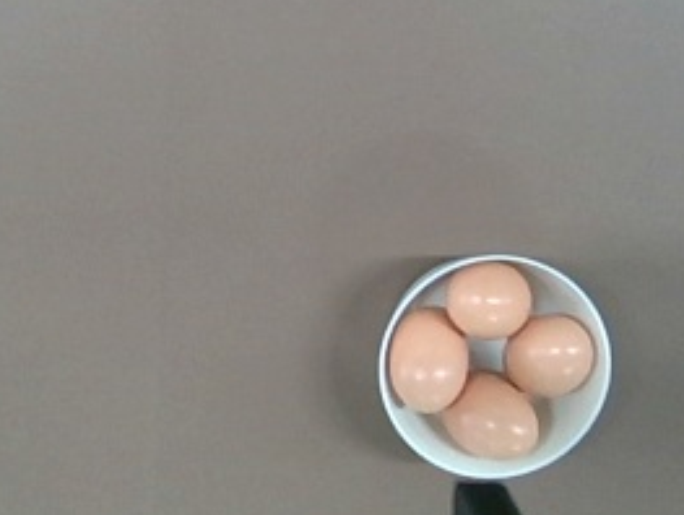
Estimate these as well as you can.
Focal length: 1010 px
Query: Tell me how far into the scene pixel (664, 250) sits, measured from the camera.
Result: 58.0 cm
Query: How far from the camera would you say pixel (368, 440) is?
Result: 59.0 cm
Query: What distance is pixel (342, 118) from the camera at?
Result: 54.5 cm
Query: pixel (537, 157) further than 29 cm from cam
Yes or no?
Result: yes
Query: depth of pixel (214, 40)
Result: 52.9 cm
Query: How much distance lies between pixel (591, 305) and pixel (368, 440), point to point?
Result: 14.6 cm
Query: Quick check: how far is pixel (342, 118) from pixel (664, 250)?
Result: 19.3 cm
